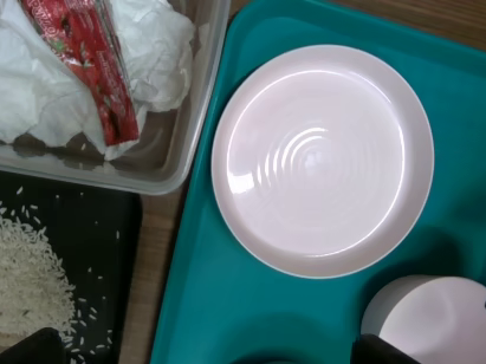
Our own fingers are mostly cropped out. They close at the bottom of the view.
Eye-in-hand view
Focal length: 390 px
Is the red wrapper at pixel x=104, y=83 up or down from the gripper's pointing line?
Up.
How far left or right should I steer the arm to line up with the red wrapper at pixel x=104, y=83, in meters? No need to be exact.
0.07m to the left.
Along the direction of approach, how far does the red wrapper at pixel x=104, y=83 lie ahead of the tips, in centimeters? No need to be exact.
21cm.
